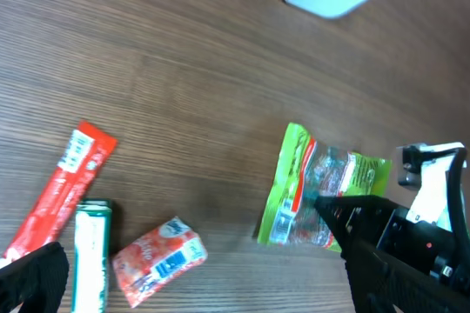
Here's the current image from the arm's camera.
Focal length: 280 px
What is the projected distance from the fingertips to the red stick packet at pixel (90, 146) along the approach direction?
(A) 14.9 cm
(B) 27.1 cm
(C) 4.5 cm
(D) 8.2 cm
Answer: (A)
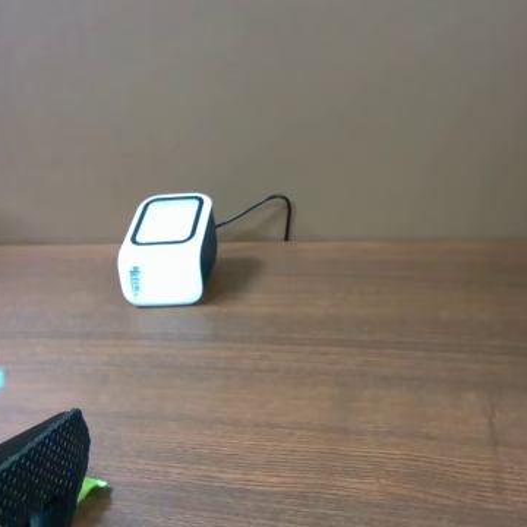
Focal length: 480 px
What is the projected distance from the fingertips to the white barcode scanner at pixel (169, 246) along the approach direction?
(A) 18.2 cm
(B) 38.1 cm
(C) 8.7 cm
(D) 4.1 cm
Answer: (B)
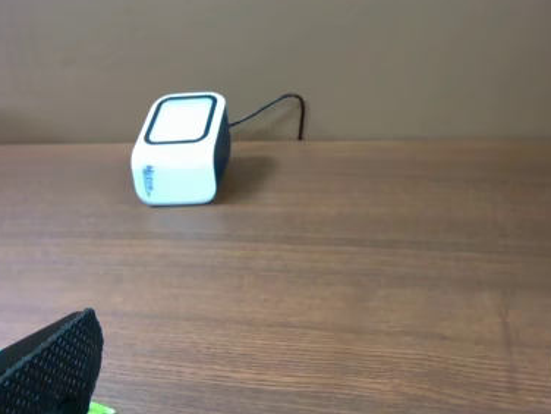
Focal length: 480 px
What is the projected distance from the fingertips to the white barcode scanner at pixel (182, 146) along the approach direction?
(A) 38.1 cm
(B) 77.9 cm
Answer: (A)
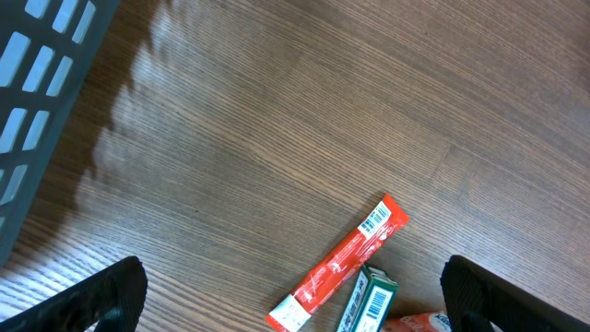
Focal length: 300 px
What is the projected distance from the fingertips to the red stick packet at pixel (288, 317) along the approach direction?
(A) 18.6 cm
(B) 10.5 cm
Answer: (B)
